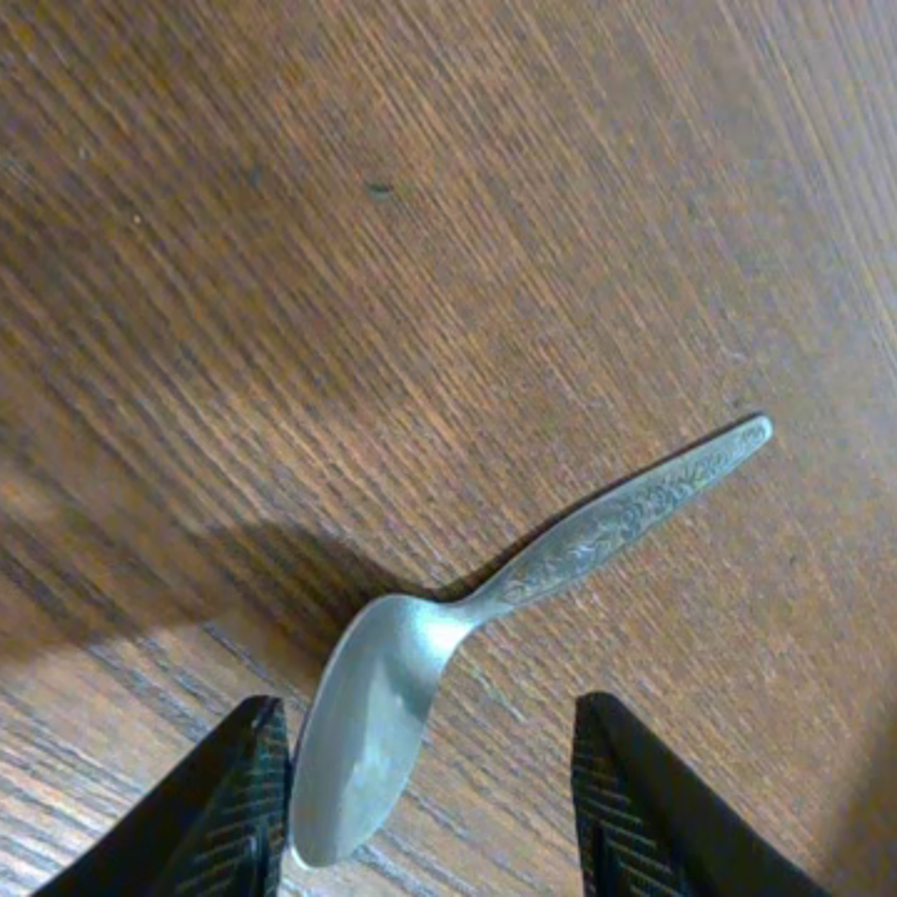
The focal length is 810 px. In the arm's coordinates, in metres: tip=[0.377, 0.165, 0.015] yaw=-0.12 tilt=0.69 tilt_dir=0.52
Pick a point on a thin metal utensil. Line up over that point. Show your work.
Thin metal utensil: at (402, 636)
Going straight down, the gripper lands at: (323, 666)
Error right in the image ≈ 0.013 m
Error up in the image ≈ 0.003 m
Image right, in the arm's axes = (cos(yaw), sin(yaw)) = (cos(-0.12), sin(-0.12)) = (0.993, -0.120)
Image up, in the arm's axes = (-sin(yaw), cos(yaw)) = (0.120, 0.993)
Move = error right * image right + error up * image up = 0.013 * (0.993, -0.120) + 0.003 * (0.120, 0.993) = (0.013, 0.001) m
Target = tip + move = (0.377, 0.165) + (0.013, 0.001) = (0.390, 0.166) m
Length of the move = sqrt(0.013^2 + 0.001^2) = 0.013 m
Lined up before moving (within 0.02 m)? 0.013 < 0.02, so yes
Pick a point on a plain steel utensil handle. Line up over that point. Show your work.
Plain steel utensil handle: at (609, 524)
Going straight down, the gripper lands at: (323, 666)
Error right in the image ≈ 0.058 m
Error up in the image ≈ 0.016 m
Image right, in the arm's axes = (cos(yaw), sin(yaw)) = (cos(-0.12), sin(-0.12)) = (0.993, -0.120)
Image up, in the arm's axes = (-sin(yaw), cos(yaw)) = (0.120, 0.993)
Move = error right * image right + error up * image up = 0.058 * (0.993, -0.120) + 0.016 * (0.120, 0.993) = (0.060, 0.009) m
Target = tip + move = (0.377, 0.165) + (0.060, 0.009) = (0.437, 0.174) m
Length of the move = sqrt(0.060^2 + 0.009^2) = 0.061 m
Lined up before moving (within 0.02 m)? 0.061 >= 0.02, so no
